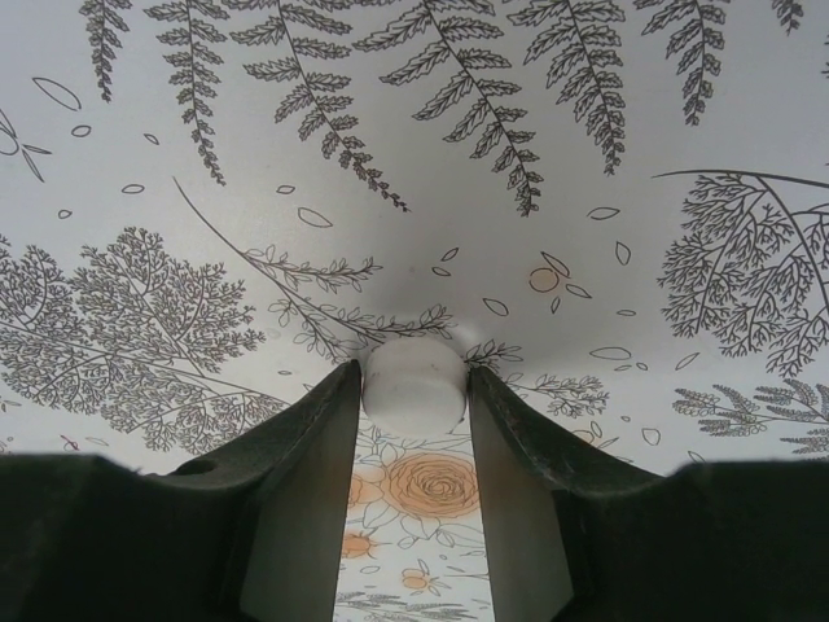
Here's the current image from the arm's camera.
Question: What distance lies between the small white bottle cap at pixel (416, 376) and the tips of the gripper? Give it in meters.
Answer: 0.013 m.

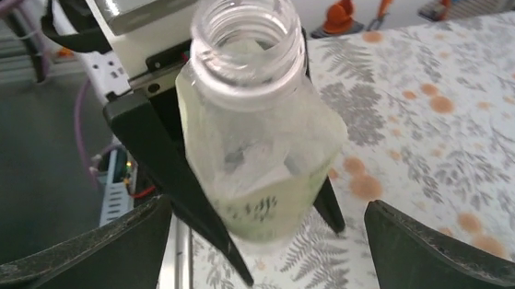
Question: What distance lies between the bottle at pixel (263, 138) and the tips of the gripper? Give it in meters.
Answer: 0.049 m.

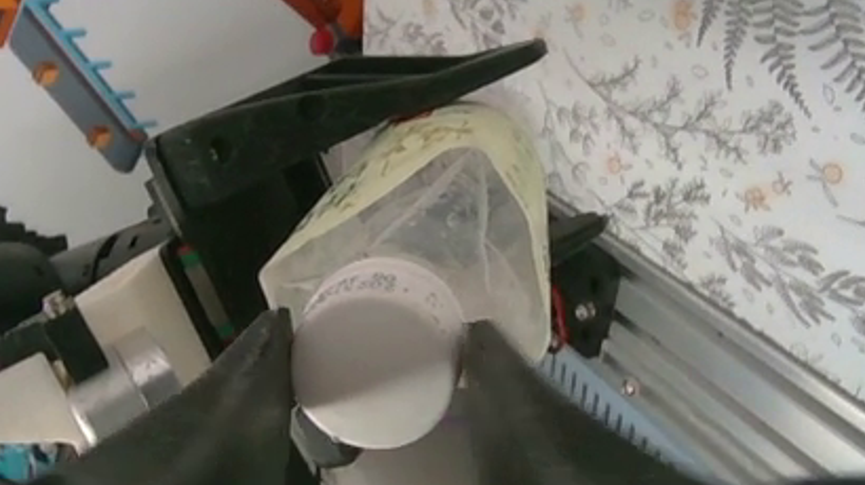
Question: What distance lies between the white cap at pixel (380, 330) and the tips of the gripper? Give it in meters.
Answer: 0.012 m.

